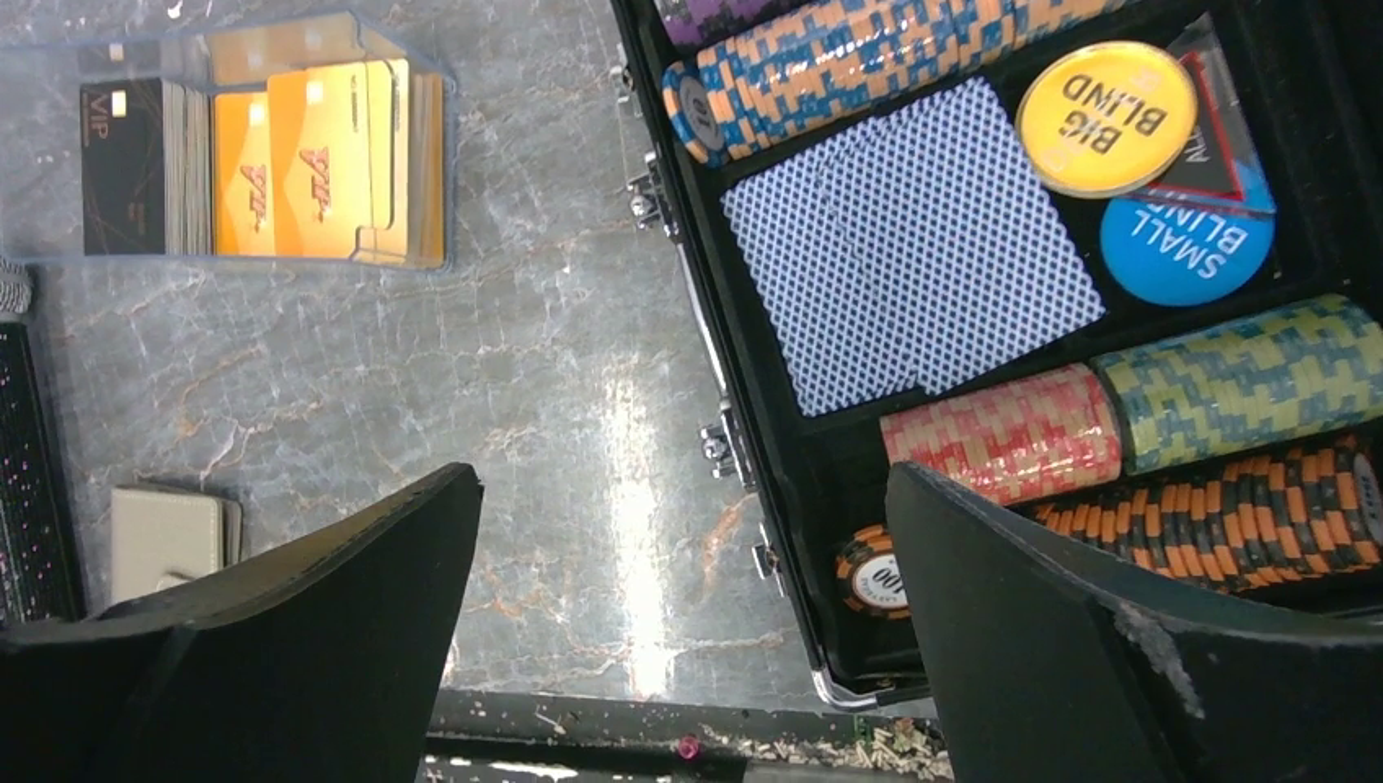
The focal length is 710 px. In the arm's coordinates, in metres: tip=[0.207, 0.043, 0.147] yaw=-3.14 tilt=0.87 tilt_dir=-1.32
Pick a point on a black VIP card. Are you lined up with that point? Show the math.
Black VIP card: pixel (123, 105)
Going straight down, the gripper lands at: (767, 428)
Offset right in the image ≈ -0.315 m
Offset up in the image ≈ 0.147 m
Image right, in the arm's axes = (cos(yaw), sin(yaw)) = (cos(-3.14), sin(-3.14)) = (-1.000, -0.002)
Image up, in the arm's axes = (-sin(yaw), cos(yaw)) = (0.002, -1.000)
Move = offset right · image right + offset up · image up = -0.315 · (-1.000, -0.002) + 0.147 · (0.002, -1.000) = (0.315, -0.146) m
New position = tip + move = (0.207, 0.043) + (0.315, -0.146) = (0.522, -0.103) m
Length of the move = √(0.315² + (-0.146)²) = 0.347 m
Lined up (within 0.02 m)? 0.347 ≥ 0.02, so no
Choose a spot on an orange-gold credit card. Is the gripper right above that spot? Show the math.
Orange-gold credit card: pixel (242, 237)
Going straight down, the gripper lands at: (767, 428)
Offset right in the image ≈ -0.272 m
Offset up in the image ≈ 0.085 m
Image right, in the arm's axes = (cos(yaw), sin(yaw)) = (cos(-3.14), sin(-3.14)) = (-1.000, -0.002)
Image up, in the arm's axes = (-sin(yaw), cos(yaw)) = (0.002, -1.000)
Move = offset right · image right + offset up · image up = -0.272 · (-1.000, -0.002) + 0.085 · (0.002, -1.000) = (0.272, -0.084) m
New position = tip + move = (0.207, 0.043) + (0.272, -0.084) = (0.479, -0.041) m
Length of the move = √(0.272² + (-0.084)²) = 0.285 m
Lined up (within 0.02 m)? 0.285 ≥ 0.02, so no
